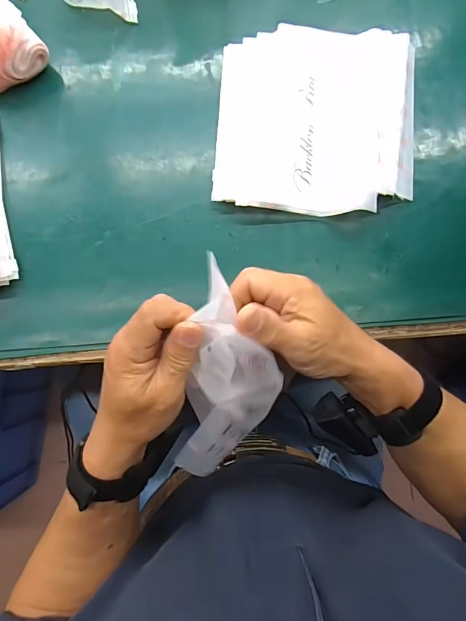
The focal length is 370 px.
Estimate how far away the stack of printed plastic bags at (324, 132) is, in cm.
40.5
